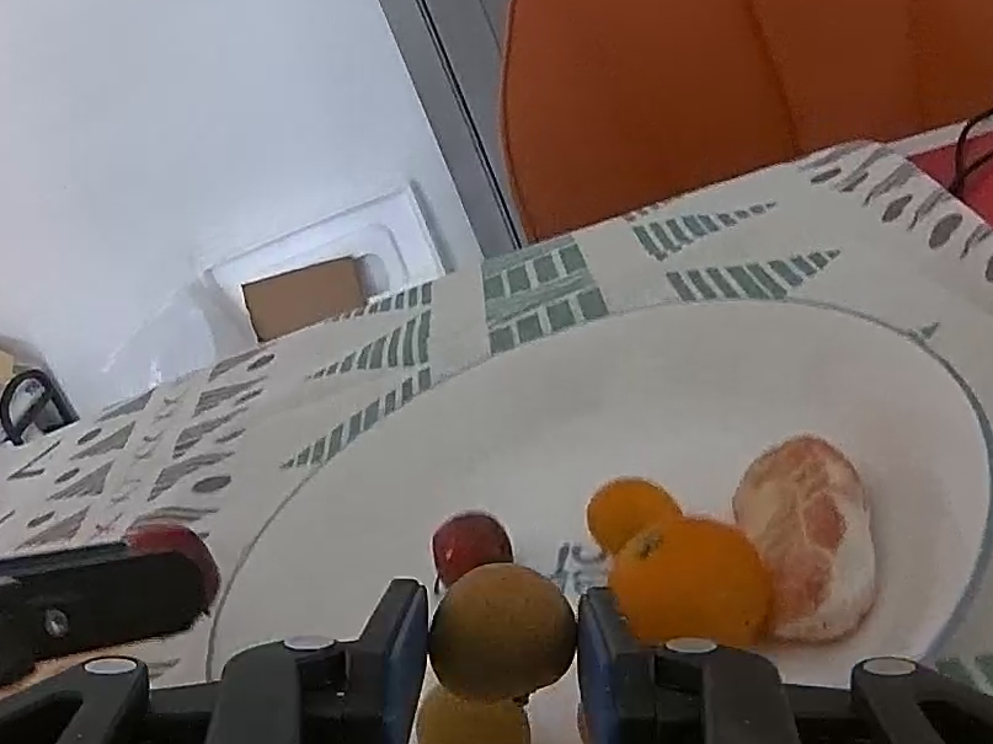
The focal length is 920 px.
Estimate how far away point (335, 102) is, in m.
1.642
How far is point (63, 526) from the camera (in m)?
0.426
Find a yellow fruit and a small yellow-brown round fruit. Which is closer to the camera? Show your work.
Yellow fruit: at (622, 507), depth: about 24.6 cm
Small yellow-brown round fruit: at (506, 635), depth: about 12.3 cm
Compare the depths: 12.3 < 24.6
Answer: small yellow-brown round fruit
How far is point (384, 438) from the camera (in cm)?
30.5
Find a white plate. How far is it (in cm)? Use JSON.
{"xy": [677, 396], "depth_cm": 28.7}
